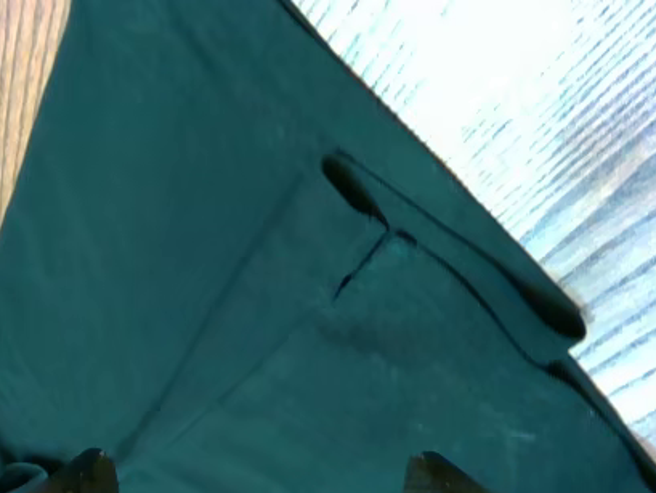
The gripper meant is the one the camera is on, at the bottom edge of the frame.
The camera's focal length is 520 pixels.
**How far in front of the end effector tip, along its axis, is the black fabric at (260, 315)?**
164 mm

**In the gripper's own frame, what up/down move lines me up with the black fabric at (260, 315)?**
down 52 mm

